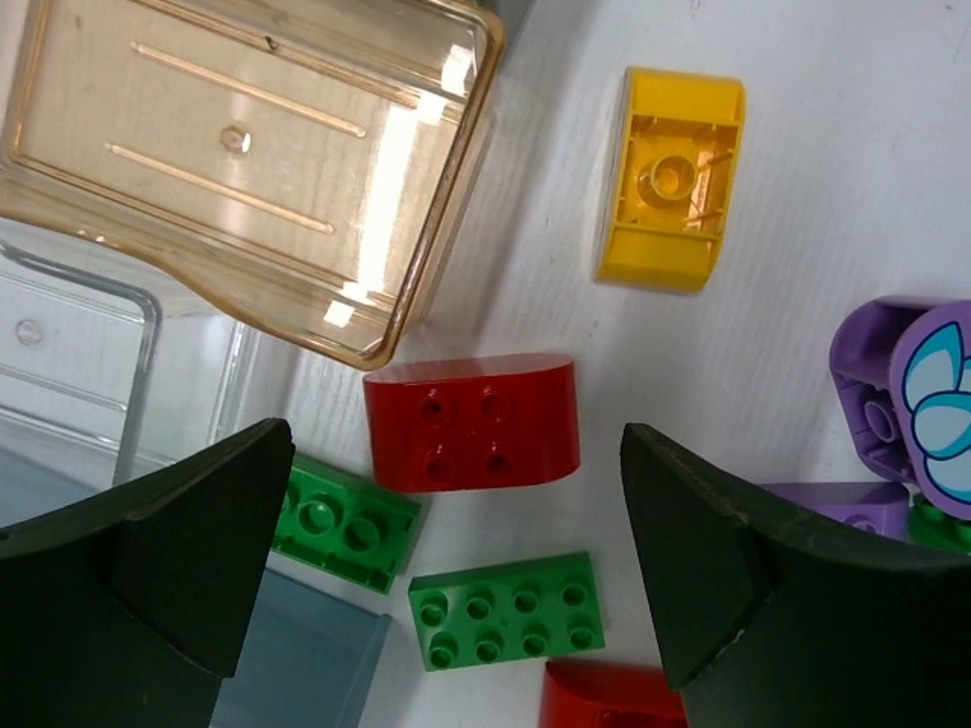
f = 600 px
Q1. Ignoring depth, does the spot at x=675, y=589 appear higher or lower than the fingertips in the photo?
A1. In the photo, the spot at x=675, y=589 appears lower than the fingertips.

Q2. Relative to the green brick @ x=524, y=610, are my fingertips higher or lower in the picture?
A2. In the picture, the fingertips appear higher than the green brick @ x=524, y=610.

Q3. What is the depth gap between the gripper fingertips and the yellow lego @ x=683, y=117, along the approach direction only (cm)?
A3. 8 cm or so.

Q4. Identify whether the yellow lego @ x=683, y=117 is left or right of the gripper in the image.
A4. Pretty sure it's right.

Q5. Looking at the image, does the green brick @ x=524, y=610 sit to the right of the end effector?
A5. yes

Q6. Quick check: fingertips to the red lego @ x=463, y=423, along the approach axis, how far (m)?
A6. 0.01 m in the pointing direction.

